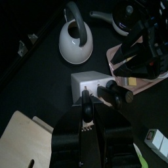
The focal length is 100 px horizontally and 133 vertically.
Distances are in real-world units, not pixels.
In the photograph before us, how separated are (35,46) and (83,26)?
200 mm

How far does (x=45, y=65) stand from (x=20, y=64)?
82 mm

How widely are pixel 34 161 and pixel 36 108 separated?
16.3cm

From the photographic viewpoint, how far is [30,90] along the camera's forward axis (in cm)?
34.4

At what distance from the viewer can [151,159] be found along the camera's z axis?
0.312 metres

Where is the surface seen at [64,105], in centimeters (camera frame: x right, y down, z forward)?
(-6.7, 5.2, 33.8)

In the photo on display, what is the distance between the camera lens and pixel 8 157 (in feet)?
0.622

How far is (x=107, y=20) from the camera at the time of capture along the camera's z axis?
39.9cm

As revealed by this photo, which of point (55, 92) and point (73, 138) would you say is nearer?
point (73, 138)

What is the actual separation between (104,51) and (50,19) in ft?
0.737

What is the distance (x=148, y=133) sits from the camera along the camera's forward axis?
0.323 m

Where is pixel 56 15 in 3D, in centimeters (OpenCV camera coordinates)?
(-10.6, -20.1, 39.2)

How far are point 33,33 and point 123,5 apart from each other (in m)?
0.349

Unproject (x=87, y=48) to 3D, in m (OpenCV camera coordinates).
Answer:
(0.009, -0.091, 0.341)

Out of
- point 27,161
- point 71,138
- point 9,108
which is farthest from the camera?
point 9,108

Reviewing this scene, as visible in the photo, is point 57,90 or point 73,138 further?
point 57,90

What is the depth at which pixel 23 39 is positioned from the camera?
32.1cm

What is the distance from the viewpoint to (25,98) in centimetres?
33.8

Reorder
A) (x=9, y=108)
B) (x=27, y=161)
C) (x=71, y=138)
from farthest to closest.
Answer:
(x=9, y=108), (x=27, y=161), (x=71, y=138)

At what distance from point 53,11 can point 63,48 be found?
0.433ft

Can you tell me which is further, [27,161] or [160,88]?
[160,88]

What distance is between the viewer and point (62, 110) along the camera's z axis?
334 millimetres

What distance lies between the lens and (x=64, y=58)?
376mm
